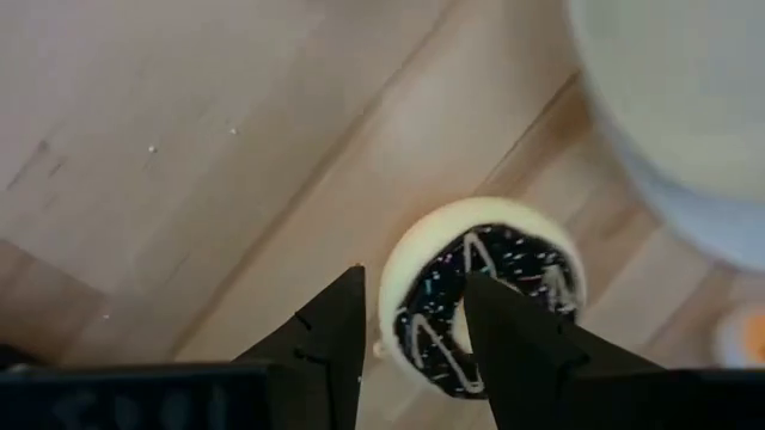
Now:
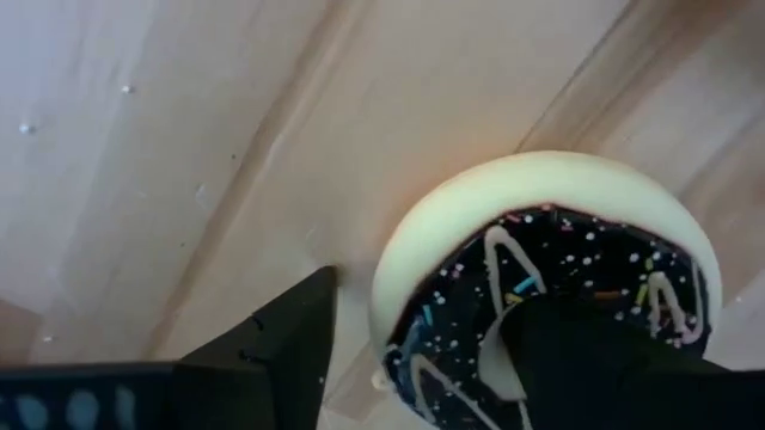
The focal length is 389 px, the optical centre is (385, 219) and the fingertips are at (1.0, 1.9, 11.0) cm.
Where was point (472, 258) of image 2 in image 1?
[457, 250]
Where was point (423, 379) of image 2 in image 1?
[419, 333]
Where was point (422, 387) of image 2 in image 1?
[417, 339]
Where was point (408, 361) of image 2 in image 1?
[411, 319]
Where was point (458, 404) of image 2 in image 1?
[438, 353]
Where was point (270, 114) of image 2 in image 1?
[325, 156]
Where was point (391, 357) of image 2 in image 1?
[400, 317]
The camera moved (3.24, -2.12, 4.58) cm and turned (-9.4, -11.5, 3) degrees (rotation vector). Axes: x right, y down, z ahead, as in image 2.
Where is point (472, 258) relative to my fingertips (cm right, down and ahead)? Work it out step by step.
Same point in image 1: (457, 250)
Lens distortion: small
With the camera's turn undone = (457, 250) rotated by (9.4, 11.5, -3) degrees = (542, 180)
Disparity in y = 180 - 258 = -78 px
Pixels from centre = 180 - 219 = -39 px
Depth = (focal length * move down - pixels from centre * move ahead) / disparity = (389 * (-2.12) - (-39) * 4.58) / (-78) = (-824.68 - (-178.62)) / (-78) = -646.06 / (-78) = 8.3 cm
Right of the camera = (x - centre x) * depth / focal length = (472 - 385) * 8.3 / 389 = 1.9 cm
Down from the camera = (y - centre y) * depth / focal length = (258 - 219) * 8.3 / 389 = 0.8 cm
From the fingertips = (right, down, depth) - fingertips = (1.9, 0.8, 8.3) - (1.0, 1.9, 11.0) = (0.9, -1.1, -2.7) cm
Between the fingers? no
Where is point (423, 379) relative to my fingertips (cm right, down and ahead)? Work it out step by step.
Same point in image 1: (419, 333)
Lens distortion: small
With the camera's turn undone = (419, 333) rotated by (9.4, 11.5, -3) degrees = (502, 265)
Disparity in y = 265 - 379 = -114 px
Pixels from centre = 265 - 219 = 46 px
Depth = (focal length * move down - pixels from centre * move ahead) / disparity = (389 * (-2.12) - 46 * 4.58) / (-114) = (-824.68 - 210.68) / (-114) = -1035.36 / (-114) = 9.1 cm
Right of the camera = (x - centre x) * depth / focal length = (423 - 385) * 9.1 / 389 = 0.9 cm
Down from the camera = (y - centre y) * depth / focal length = (379 - 219) * 9.1 / 389 = 3.7 cm
From the fingertips = (right, down, depth) - fingertips = (0.9, 3.7, 9.1) - (1.0, 1.9, 11.0) = (-0.1, 1.8, -1.9) cm
Between the fingers? maybe
